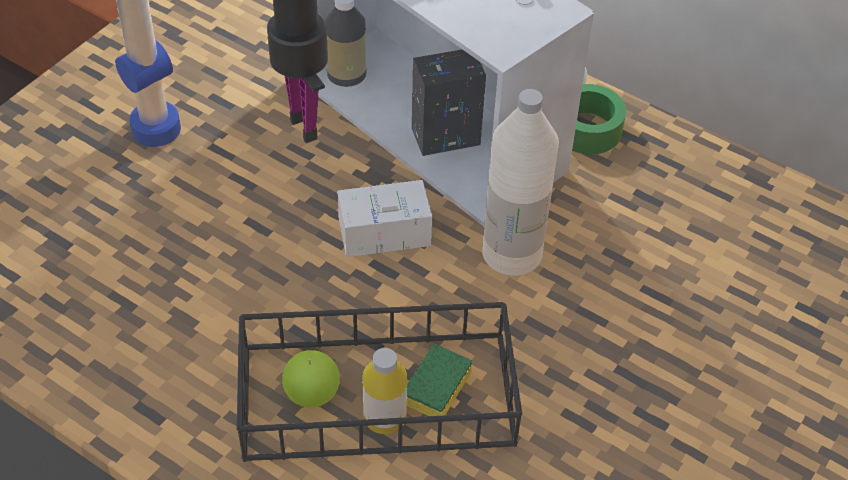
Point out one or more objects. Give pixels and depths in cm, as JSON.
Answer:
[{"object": "bottle", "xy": [346, 44], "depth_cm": 200.3}]

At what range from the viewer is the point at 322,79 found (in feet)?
6.83

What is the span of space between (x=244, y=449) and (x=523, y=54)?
62.5 cm

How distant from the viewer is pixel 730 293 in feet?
5.99

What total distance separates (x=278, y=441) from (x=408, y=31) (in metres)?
0.77

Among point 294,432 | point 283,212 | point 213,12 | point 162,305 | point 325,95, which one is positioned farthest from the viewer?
point 213,12

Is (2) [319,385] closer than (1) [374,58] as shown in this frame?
Yes

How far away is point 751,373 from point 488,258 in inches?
15.72

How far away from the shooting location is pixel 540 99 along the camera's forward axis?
162.5cm

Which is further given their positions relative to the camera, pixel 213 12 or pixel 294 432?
pixel 213 12

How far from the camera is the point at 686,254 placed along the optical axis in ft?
6.14

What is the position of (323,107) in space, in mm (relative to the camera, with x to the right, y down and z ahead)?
(-162, -214, 2053)

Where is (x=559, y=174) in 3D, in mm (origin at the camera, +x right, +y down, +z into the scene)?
(208, -101, 1955)

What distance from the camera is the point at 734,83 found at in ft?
7.41

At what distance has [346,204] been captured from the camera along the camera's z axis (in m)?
1.83

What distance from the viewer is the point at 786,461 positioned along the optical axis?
164.8cm

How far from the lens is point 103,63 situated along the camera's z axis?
2108 millimetres

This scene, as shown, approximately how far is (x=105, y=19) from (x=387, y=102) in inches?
39.63
